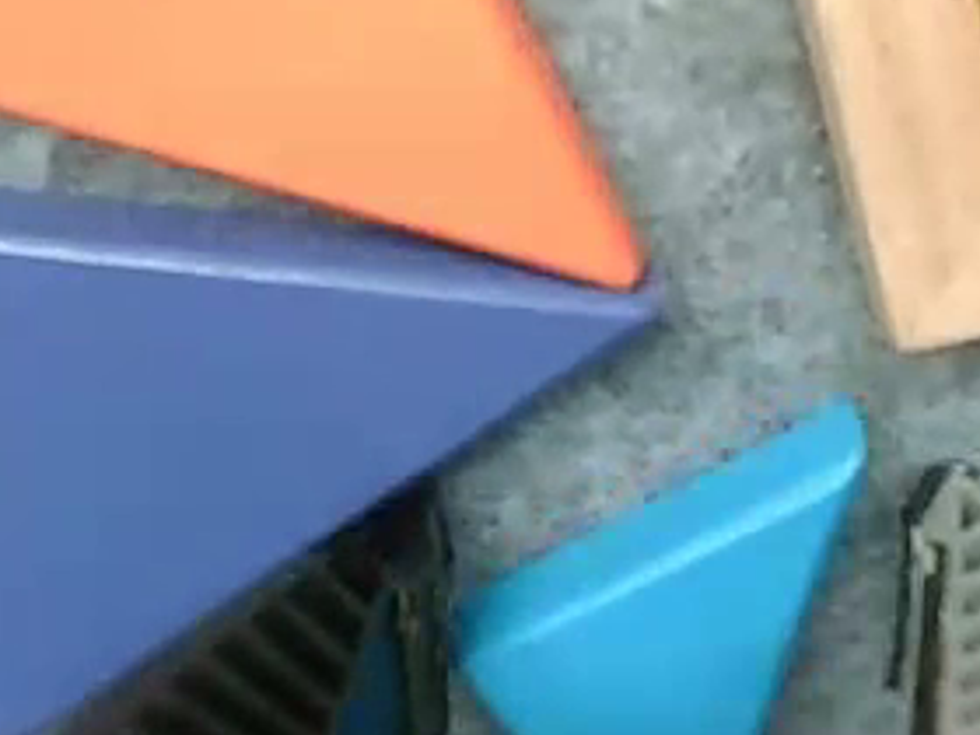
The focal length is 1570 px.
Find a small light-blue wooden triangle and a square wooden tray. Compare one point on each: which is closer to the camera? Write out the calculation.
Small light-blue wooden triangle: pixel (645, 677), depth: about 11.6 cm
Square wooden tray: pixel (827, 29), depth: about 9.4 cm
Depths: 9.4 < 11.6
Closer to the camera: square wooden tray
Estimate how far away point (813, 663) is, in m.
0.127
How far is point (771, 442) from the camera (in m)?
0.115
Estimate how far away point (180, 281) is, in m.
0.100
